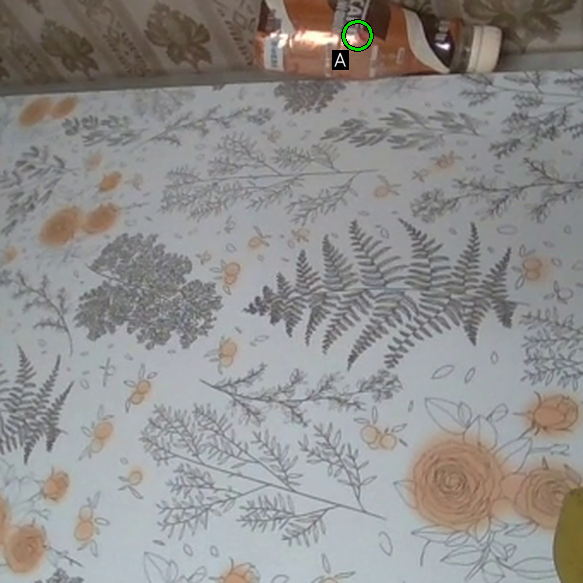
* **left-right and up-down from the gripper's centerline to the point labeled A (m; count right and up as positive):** (+0.097, +0.025)
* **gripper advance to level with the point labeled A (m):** 0.403
